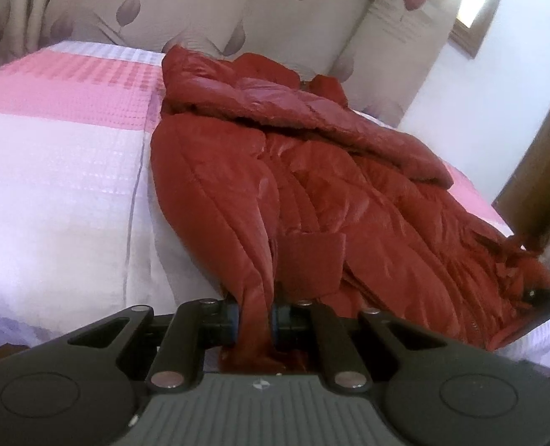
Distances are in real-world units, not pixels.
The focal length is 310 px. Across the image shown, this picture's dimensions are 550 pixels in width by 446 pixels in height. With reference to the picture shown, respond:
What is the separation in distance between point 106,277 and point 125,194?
0.088 metres

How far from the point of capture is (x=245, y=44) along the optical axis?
60.9cm

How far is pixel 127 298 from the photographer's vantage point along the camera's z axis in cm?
17.2

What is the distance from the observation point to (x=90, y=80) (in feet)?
1.258

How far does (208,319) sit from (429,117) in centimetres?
98.4

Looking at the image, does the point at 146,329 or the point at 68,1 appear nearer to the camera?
the point at 146,329

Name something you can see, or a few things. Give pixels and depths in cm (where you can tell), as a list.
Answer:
- red puffer jacket [306,187]
- bed [34,187]: 20.1 cm

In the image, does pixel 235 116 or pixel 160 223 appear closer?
pixel 160 223

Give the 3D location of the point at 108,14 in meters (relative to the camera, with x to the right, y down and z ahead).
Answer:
(-0.344, -0.438, 0.482)

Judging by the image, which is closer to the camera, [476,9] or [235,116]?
[235,116]

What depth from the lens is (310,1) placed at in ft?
1.808

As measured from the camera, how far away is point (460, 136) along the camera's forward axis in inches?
36.42

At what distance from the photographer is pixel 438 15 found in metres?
0.590

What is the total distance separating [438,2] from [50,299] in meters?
0.910

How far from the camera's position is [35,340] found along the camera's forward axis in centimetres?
12.8

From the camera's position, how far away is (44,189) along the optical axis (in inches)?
8.08

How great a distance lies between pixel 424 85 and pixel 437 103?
0.290 feet

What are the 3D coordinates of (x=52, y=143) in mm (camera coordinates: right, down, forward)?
(-221, -78, 248)
